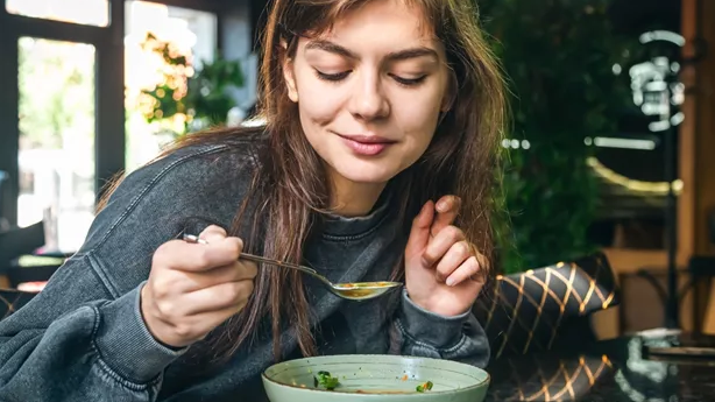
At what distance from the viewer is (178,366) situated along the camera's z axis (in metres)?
1.03

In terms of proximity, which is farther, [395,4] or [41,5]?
[41,5]

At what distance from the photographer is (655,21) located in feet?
16.0

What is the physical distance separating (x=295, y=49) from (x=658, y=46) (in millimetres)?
2628

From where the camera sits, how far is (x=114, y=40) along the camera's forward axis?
6.89 m

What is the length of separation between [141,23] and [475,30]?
20.8 ft

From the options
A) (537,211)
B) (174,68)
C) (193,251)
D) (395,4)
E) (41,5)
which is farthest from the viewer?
(41,5)

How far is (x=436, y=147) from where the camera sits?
124 cm

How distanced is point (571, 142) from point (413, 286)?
6.59ft

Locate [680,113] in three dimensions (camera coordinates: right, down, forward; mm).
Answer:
(1605, -434, 4671)

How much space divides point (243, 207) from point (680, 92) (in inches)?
157

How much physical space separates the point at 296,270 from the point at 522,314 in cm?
58

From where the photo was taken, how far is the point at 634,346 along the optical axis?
58.1 inches

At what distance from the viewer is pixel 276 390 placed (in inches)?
30.9

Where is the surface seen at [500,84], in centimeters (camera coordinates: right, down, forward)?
(19, -15, 125)

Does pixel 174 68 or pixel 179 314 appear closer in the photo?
pixel 179 314

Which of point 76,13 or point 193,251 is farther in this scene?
point 76,13

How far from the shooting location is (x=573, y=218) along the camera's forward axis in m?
3.11

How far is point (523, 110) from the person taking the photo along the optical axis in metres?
3.00

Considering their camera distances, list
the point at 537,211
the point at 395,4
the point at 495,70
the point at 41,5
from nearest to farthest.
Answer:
the point at 395,4, the point at 495,70, the point at 537,211, the point at 41,5

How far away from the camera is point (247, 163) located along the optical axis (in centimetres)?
111

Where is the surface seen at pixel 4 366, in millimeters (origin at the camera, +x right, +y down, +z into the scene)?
(-320, 150, 857)

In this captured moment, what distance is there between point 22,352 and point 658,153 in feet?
14.4
